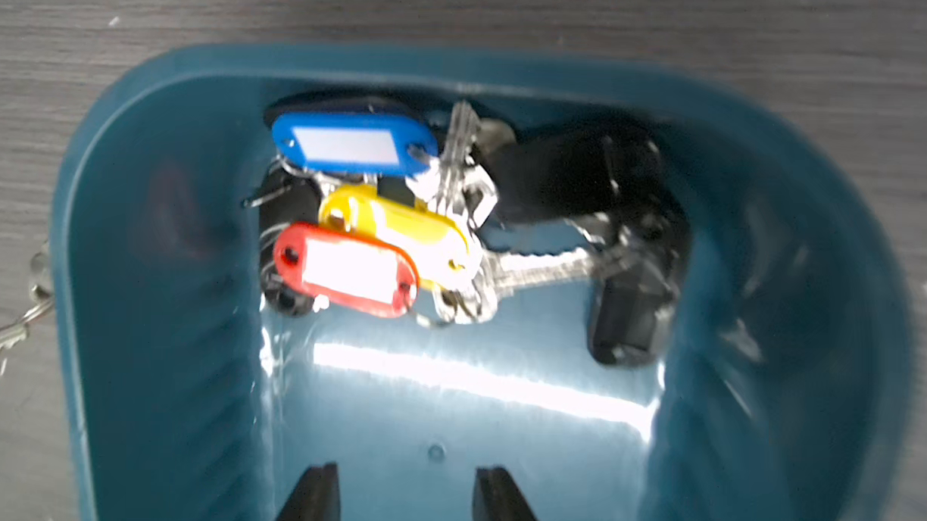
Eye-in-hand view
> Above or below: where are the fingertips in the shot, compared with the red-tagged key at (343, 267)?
In the shot, the fingertips are below the red-tagged key at (343, 267).
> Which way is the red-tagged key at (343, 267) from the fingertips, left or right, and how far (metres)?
For the red-tagged key at (343, 267): 0.024 metres left.
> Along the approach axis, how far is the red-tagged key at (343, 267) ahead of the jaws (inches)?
About 2.4 inches.
